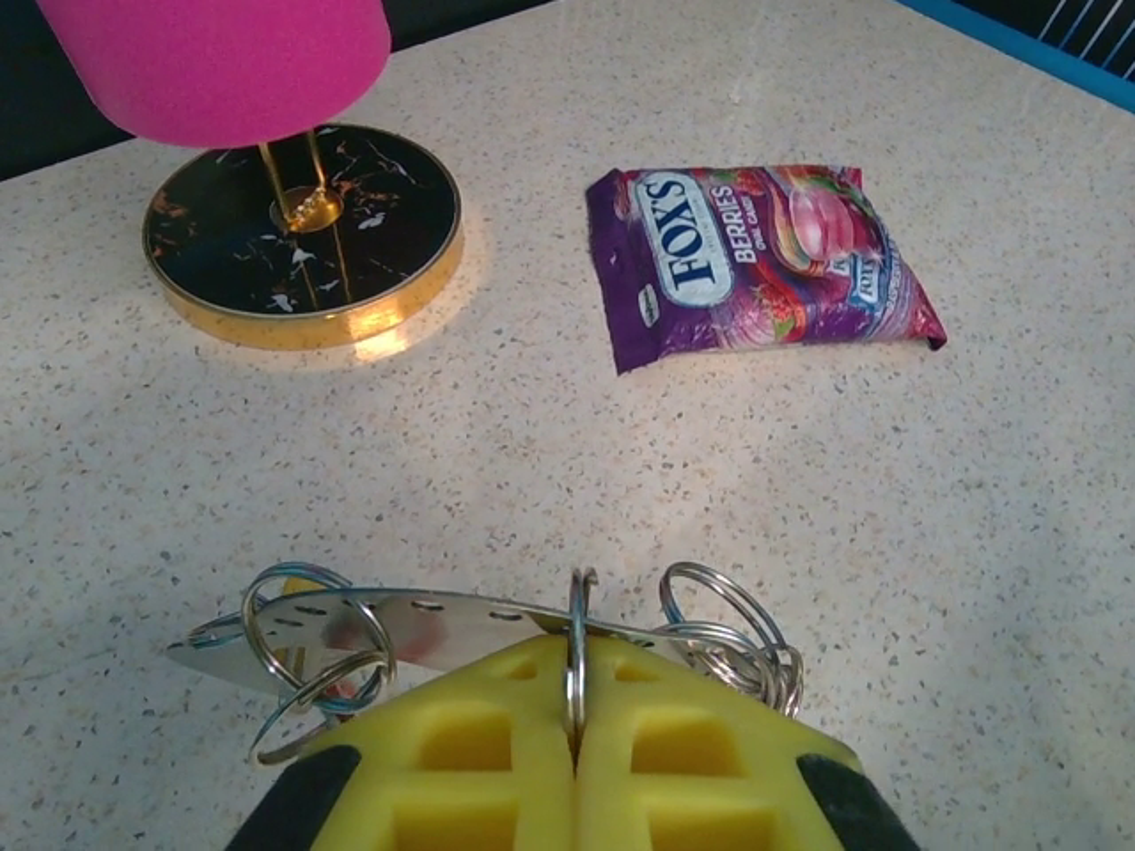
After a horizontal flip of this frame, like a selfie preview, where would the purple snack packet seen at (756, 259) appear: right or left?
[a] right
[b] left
[b] left
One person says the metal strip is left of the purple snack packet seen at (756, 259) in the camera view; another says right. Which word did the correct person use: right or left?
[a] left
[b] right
[a] left
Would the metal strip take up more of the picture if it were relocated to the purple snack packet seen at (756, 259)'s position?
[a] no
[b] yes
[a] no
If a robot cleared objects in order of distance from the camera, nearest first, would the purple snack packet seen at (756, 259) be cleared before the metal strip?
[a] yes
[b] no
[b] no
